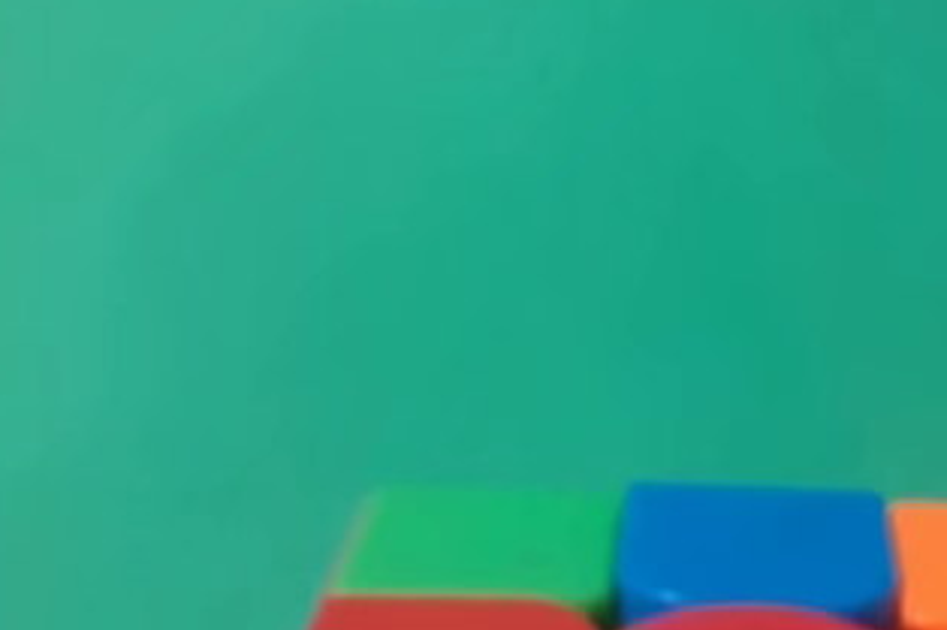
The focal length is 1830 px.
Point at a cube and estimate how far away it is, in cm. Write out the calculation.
Position in the image: (698, 544)
Opposite edges: (620, 552), (894, 559)
Apparent span = √((894 − 620)² + (559 − 552)²) = 274 px
True span ≈ 1.7 cm
Distance = focal length × true span ÷ apparent span = 1830 × 1.7 ÷ 274 = 11.4 cm
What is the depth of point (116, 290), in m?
0.489
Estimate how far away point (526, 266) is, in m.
0.439
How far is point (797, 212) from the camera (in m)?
0.414
